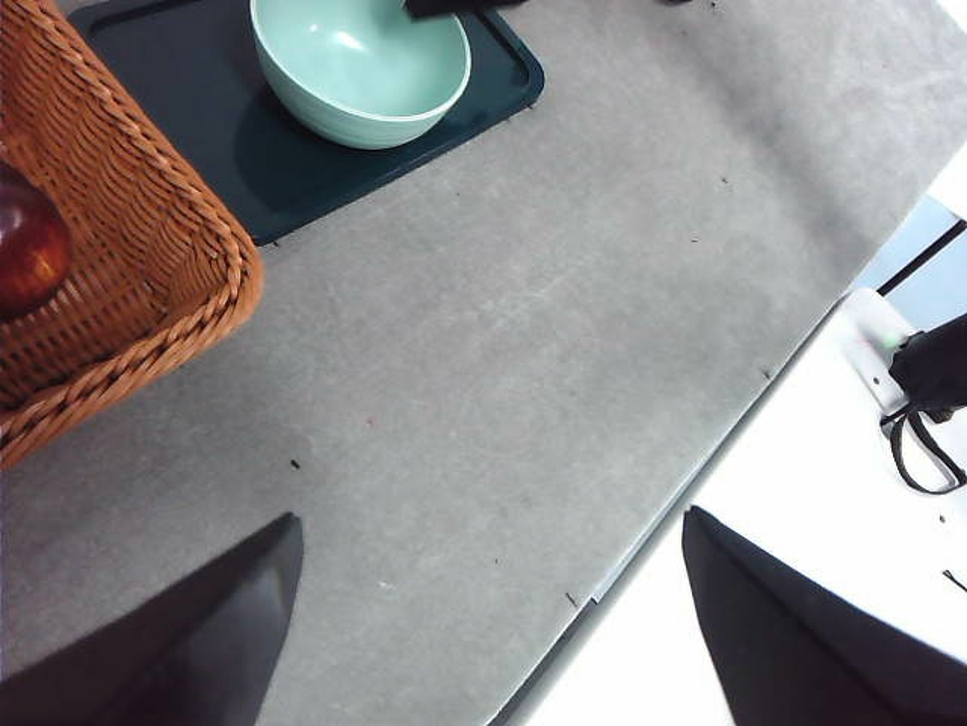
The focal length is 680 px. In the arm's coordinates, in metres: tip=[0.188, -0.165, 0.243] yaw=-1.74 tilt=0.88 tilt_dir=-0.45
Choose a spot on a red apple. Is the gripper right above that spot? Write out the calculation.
Red apple: pixel (35, 238)
Spot straight below the gripper: (341, 645)
Gap right in the picture ~ -0.141 m
Gap up in the picture ~ 0.139 m
Picture right, in the arm's axes = (cos(yaw), sin(yaw)) = (cos(-1.74), sin(-1.74)) = (-0.168, -0.986)
Picture up, in the arm's axes = (-sin(yaw), cos(yaw)) = (0.986, -0.168)
Move = gap right * picture right + gap up * picture up = -0.141 * (-0.168, -0.986) + 0.139 * (0.986, -0.168) = (0.161, 0.116) m
Goal = tip + move = (0.188, -0.165) + (0.161, 0.116) = (0.349, -0.049) m
Length of the move = sqrt(0.161**2 + 0.116**2) = 0.198 m
Lined up (within 0.02 m)? 0.198 >= 0.02, so no
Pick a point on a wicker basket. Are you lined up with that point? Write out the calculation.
Wicker basket: pixel (166, 273)
Spot straight below the gripper: (341, 645)
Gap right in the picture ~ -0.100 m
Gap up in the picture ~ 0.156 m
Picture right, in the arm's axes = (cos(yaw), sin(yaw)) = (cos(-1.74), sin(-1.74)) = (-0.168, -0.986)
Picture up, in the arm's axes = (-sin(yaw), cos(yaw)) = (0.986, -0.168)
Move = gap right * picture right + gap up * picture up = -0.100 * (-0.168, -0.986) + 0.156 * (0.986, -0.168) = (0.171, 0.072) m
Goal = tip + move = (0.188, -0.165) + (0.171, 0.072) = (0.359, -0.093) m
Length of the move = sqrt(0.171**2 + 0.072**2) = 0.186 m
Lined up (within 0.02 m)? 0.186 >= 0.02, so no
